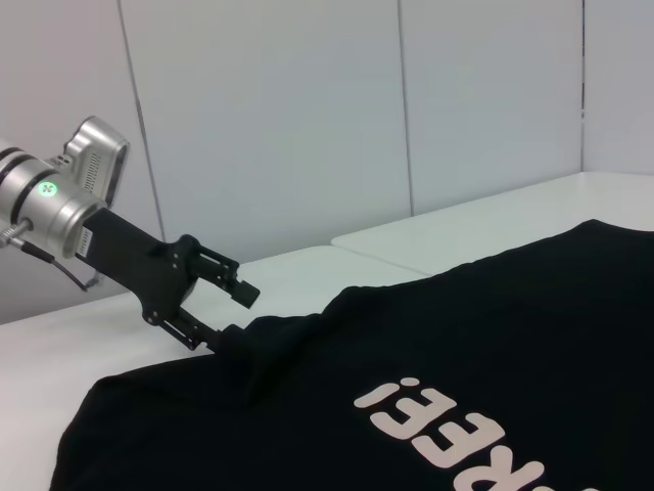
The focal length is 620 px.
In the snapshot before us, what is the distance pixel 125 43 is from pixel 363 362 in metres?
0.525

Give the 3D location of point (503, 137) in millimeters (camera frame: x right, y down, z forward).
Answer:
(293, -188, 1069)

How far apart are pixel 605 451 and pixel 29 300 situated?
26.55 inches

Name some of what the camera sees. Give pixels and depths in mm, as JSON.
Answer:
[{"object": "pale grey panelled wall", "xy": [306, 112], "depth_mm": 893}]

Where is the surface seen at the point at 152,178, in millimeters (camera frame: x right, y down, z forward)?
(-237, -90, 817)

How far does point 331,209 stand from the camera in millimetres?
942

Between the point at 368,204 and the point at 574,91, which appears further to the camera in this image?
the point at 574,91

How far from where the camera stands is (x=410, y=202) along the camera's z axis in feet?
3.297

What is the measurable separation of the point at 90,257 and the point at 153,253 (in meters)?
0.057

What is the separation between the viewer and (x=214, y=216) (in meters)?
0.861

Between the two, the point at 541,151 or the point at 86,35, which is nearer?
the point at 86,35

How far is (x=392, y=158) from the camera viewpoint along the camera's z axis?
3.195 feet

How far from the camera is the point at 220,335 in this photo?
20.91 inches

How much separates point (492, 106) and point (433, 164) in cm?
14.6

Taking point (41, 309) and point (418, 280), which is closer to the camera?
point (418, 280)

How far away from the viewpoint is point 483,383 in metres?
0.451

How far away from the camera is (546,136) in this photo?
3.660 ft

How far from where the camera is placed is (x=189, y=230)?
849 millimetres
